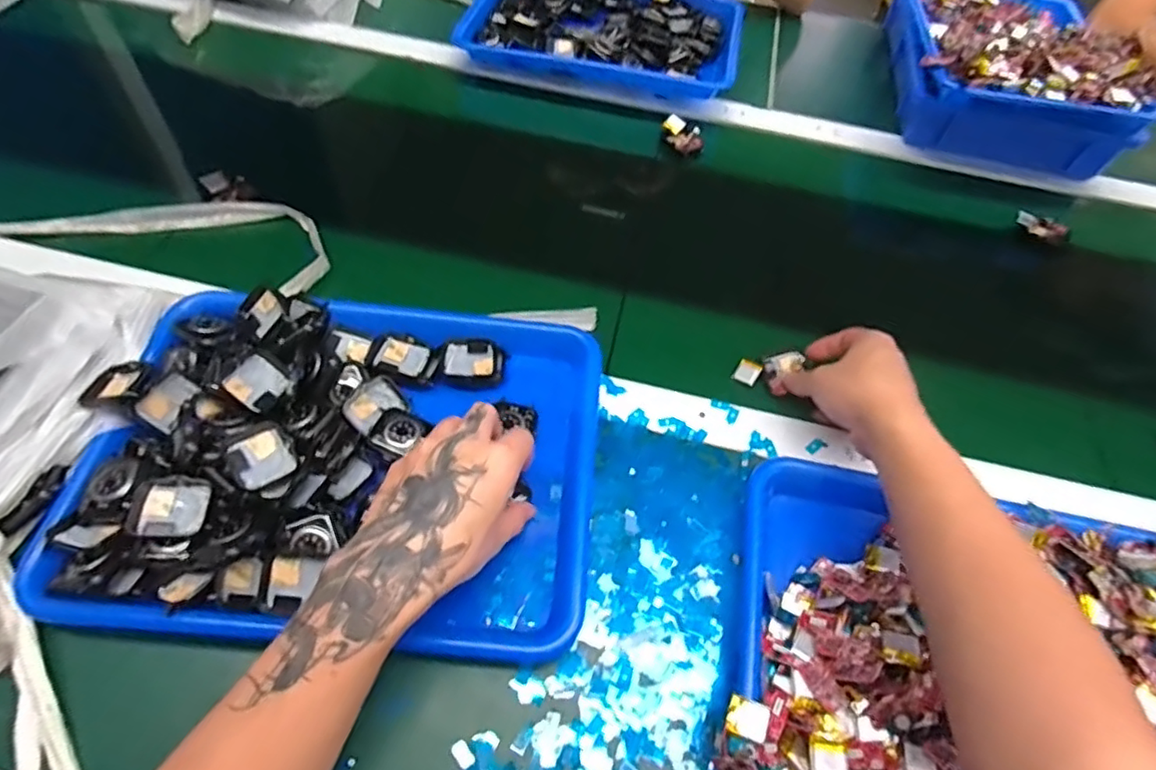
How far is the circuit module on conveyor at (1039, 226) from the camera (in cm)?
64.7
